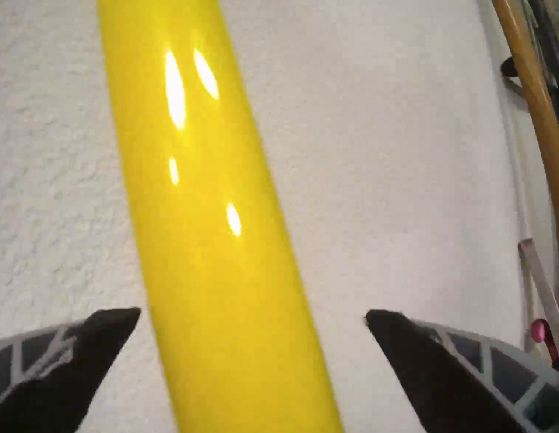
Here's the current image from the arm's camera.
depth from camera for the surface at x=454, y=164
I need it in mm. Looks like 405 mm.
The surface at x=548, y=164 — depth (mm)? It's about 496 mm away.
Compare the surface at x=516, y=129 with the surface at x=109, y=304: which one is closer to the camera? The nearer one is the surface at x=109, y=304.
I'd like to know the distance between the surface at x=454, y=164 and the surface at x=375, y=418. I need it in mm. About 282 mm apart.
